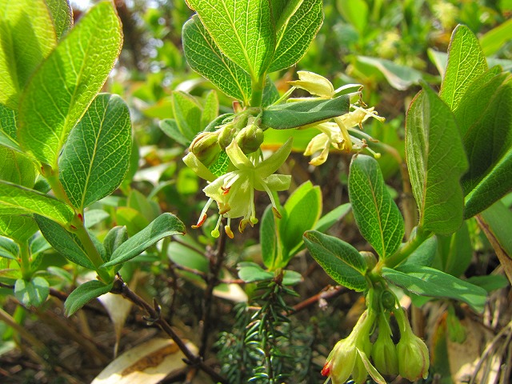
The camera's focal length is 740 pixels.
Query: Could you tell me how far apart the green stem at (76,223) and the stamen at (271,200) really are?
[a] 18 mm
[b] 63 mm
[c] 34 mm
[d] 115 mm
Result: c
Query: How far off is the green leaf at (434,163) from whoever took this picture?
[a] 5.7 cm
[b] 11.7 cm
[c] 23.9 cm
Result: b
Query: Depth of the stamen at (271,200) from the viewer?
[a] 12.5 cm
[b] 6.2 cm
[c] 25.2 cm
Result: a
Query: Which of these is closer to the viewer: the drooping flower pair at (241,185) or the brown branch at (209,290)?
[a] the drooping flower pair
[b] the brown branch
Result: a
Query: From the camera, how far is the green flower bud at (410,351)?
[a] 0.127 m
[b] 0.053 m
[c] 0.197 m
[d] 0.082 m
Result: a
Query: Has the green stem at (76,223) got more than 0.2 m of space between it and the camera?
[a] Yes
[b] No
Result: b
